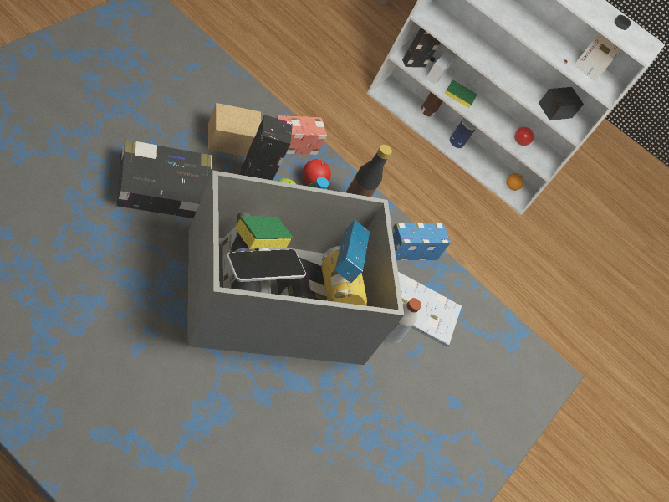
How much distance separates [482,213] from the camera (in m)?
3.604

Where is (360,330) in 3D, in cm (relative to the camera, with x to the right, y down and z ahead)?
(5.3, 16.7, 193.7)

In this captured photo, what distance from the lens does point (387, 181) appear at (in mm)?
3516

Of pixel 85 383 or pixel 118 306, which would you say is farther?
pixel 118 306

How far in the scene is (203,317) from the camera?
1842 mm

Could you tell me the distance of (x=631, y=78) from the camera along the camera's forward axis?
3.294 metres

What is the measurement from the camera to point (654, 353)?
3503 mm

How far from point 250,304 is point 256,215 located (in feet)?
0.997

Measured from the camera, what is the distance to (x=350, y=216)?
6.853 feet

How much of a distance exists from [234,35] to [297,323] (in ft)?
6.808

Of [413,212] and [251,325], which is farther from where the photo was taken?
[413,212]

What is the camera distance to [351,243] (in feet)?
6.329

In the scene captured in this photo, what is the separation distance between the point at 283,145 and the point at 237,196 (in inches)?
7.31

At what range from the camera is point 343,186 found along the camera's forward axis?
2.351 metres

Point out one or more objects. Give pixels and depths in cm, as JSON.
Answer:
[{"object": "box", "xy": [268, 148], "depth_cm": 211.3}, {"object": "bottle", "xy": [370, 174], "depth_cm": 218.3}]

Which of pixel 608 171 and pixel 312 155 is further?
pixel 608 171

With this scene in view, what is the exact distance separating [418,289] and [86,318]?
79.0 cm

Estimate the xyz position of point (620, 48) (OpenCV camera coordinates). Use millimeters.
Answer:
(949, -672, 3064)
